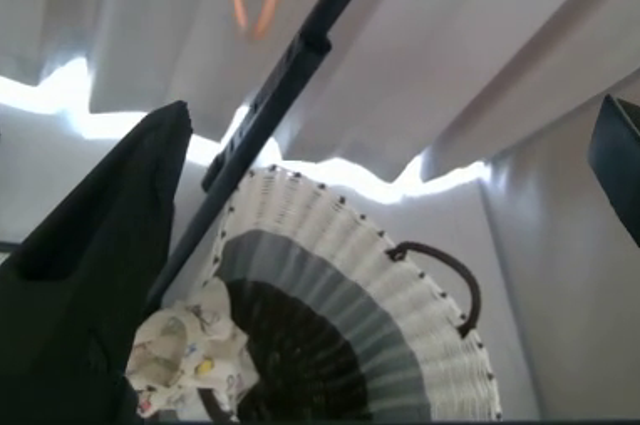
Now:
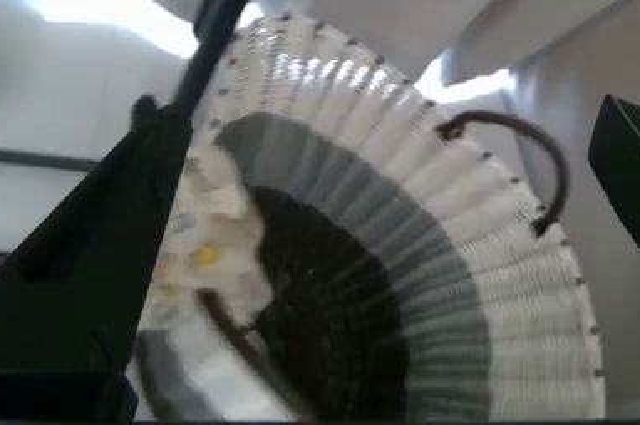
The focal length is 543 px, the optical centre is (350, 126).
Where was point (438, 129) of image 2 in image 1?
[387, 252]
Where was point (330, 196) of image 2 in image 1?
[312, 292]
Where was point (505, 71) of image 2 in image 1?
[480, 163]
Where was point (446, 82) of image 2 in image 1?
[425, 178]
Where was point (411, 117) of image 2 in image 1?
[367, 242]
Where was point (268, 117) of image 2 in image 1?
[262, 233]
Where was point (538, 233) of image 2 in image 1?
[462, 335]
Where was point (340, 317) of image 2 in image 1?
[321, 390]
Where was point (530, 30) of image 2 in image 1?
[497, 133]
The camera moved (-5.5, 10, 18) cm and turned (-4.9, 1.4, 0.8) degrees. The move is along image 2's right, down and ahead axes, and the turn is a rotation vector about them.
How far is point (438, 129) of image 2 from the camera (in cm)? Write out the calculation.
Same point in image 1: (387, 252)
Lens distortion: small
With the camera's turn undone = (387, 252) rotated by (4.9, -1.4, -0.8) degrees = (375, 203)
Disparity in y = 203 - 129 = 74 px
Pixels from centre = 203 - 126 = 77 px
Depth = (focal length · move down - pixels from centre · move ahead) / disparity = (543 · 10 - 77 · 18) / 74 = (5430 - 1386) / 74 = 4044 / 74 = 54.6 cm
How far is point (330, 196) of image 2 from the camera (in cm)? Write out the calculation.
Same point in image 1: (312, 292)
Lens distortion: small
With the camera's turn undone = (312, 292) rotated by (4.9, -1.4, -0.8) degrees = (302, 243)
Disparity in y = 243 - 196 = 47 px
Pixels from centre = 243 - 126 = 117 px
Depth = (focal length · move down - pixels from centre · move ahead) / disparity = (543 · 10 - 117 · 18) / 47 = (5430 - 2106) / 47 = 3324 / 47 = 70.7 cm
